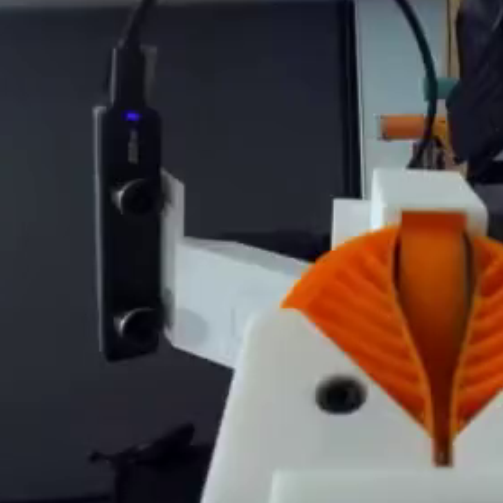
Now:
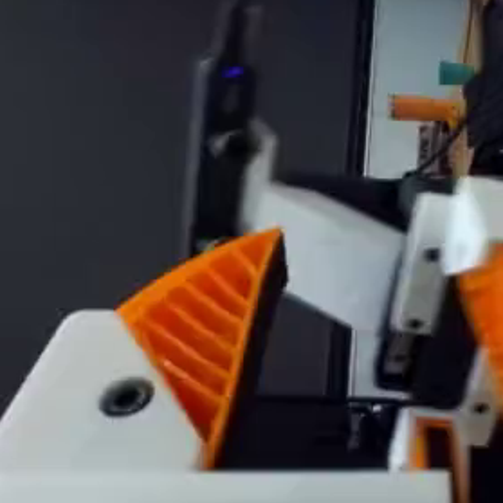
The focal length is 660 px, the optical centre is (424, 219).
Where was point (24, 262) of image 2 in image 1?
[26, 323]
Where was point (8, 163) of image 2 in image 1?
[2, 224]
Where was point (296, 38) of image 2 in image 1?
[280, 69]
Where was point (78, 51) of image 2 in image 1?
[64, 105]
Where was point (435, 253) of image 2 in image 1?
hidden
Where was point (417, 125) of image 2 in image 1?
[409, 143]
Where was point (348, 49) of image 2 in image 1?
[333, 74]
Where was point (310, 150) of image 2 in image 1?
[304, 180]
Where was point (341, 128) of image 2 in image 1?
[333, 154]
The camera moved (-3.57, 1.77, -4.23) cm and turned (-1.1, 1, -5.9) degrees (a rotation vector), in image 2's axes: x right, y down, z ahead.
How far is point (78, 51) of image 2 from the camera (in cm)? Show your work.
Same point in image 1: (64, 105)
Lens distortion: small
With the camera's turn undone = (64, 105) rotated by (1.1, -1, 5.9) degrees = (62, 53)
Parallax in x = 62 - 78 = -16 px
Pixels from centre = 62 - 424 = -362 px
Depth = (focal length * move right - pixels from centre * move ahead) / parallax = (660 * (-3.57) - (-362) * (-4.23)) / (-16) = (-2356.2 - 1531.26) / (-16) = -3887.46 / (-16) = 243.0 cm
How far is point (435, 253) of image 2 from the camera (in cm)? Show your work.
Same point in image 1: hidden, so can't triangulate
Depth by eye ≈ 30.2 cm
